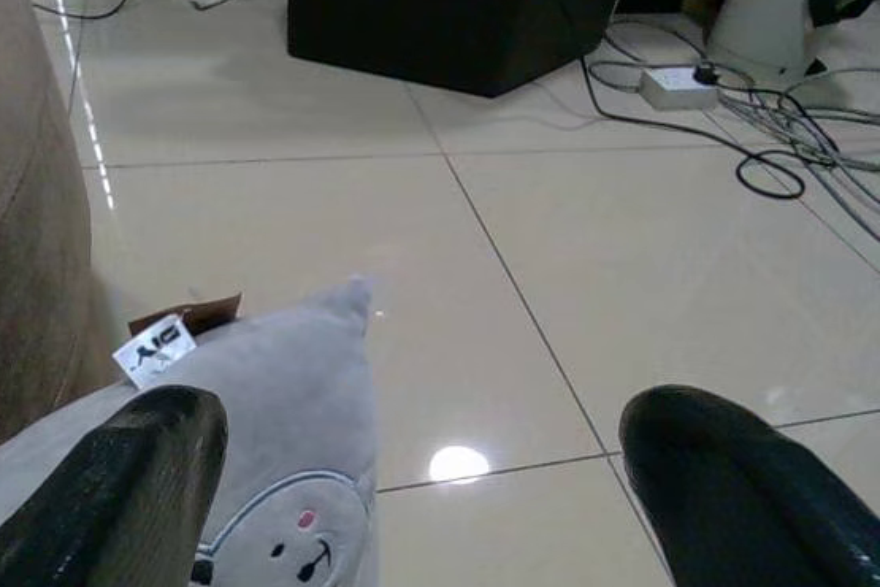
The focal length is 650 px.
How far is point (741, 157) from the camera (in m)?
1.123
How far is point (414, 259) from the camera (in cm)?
85.6
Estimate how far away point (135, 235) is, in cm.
81.9
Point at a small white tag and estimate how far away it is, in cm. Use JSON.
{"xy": [162, 343], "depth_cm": 24.2}
